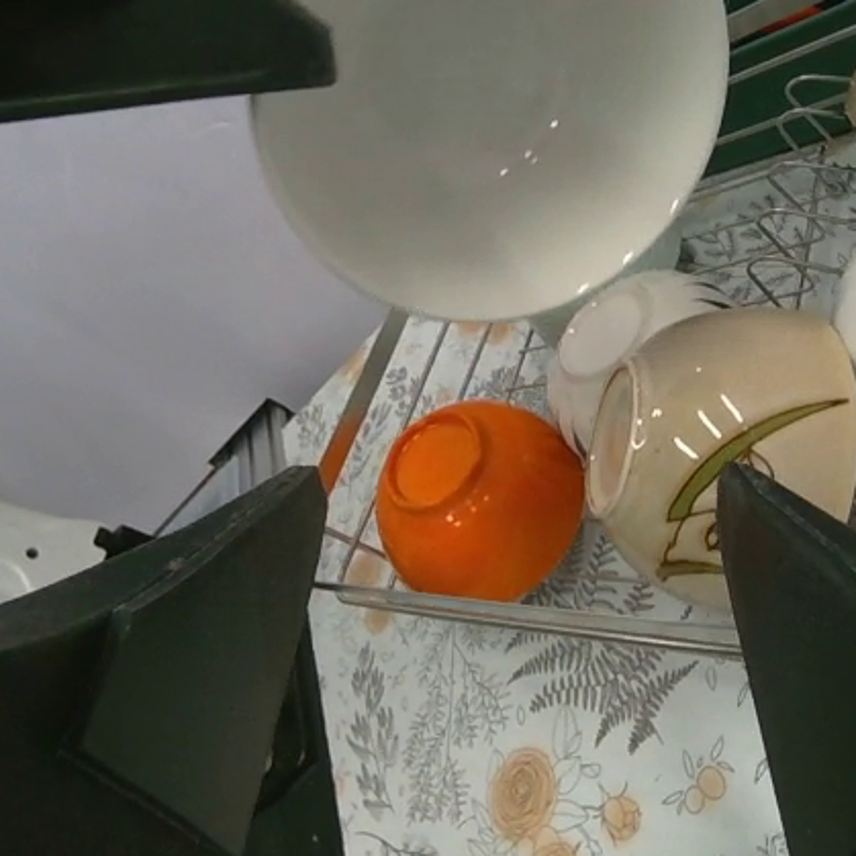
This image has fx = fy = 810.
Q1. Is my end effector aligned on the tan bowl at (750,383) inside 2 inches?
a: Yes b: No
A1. b

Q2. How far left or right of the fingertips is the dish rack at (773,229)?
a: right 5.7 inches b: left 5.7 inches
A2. a

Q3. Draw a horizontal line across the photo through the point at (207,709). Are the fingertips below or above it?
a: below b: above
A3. b

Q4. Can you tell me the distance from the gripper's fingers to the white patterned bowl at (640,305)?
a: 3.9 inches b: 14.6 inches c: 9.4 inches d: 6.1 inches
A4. c

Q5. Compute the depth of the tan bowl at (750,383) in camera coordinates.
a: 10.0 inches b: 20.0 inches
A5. a

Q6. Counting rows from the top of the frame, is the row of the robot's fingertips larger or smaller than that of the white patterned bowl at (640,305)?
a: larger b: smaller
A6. a

